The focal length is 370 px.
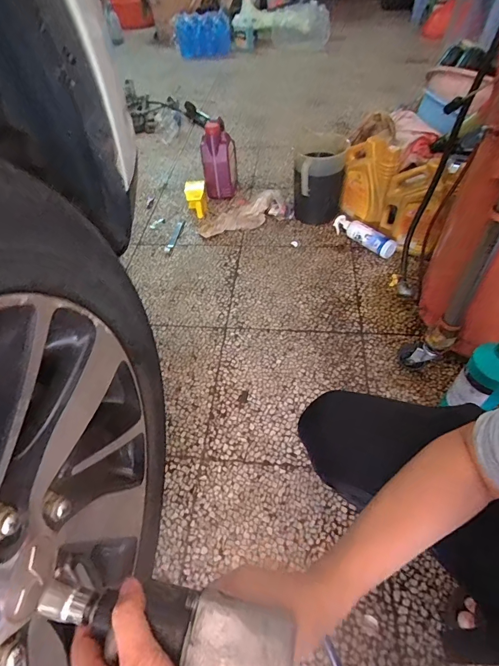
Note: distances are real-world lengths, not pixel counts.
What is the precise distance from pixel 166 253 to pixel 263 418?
71.2cm

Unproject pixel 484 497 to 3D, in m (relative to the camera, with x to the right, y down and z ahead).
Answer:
(0.257, 0.179, 0.402)

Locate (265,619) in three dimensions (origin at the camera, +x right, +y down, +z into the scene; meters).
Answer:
(0.012, 0.217, 0.280)

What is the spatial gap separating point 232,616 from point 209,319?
86.4 centimetres

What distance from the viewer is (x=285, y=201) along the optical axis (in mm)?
1381

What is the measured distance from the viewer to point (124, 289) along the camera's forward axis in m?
0.436

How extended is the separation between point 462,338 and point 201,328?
2.185 ft

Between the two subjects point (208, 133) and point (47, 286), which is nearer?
point (47, 286)

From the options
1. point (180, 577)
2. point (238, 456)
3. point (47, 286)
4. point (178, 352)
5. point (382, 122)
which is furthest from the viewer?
point (382, 122)

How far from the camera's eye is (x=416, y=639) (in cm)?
61.4

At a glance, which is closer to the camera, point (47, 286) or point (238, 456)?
point (47, 286)

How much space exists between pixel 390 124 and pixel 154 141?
1086 millimetres

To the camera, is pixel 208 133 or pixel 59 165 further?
pixel 208 133

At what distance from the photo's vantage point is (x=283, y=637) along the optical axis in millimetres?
274

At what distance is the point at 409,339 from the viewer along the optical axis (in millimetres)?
1010

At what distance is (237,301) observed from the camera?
1.129 m

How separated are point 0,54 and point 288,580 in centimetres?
59.9

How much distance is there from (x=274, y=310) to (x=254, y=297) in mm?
80

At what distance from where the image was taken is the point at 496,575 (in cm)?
64.8

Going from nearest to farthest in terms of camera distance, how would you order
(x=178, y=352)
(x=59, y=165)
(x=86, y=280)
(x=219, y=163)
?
(x=86, y=280) < (x=59, y=165) < (x=178, y=352) < (x=219, y=163)

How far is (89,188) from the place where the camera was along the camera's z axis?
1.608 ft

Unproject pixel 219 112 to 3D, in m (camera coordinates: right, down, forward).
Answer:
(-0.170, -1.261, 2.107)

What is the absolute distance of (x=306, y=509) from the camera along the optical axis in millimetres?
753
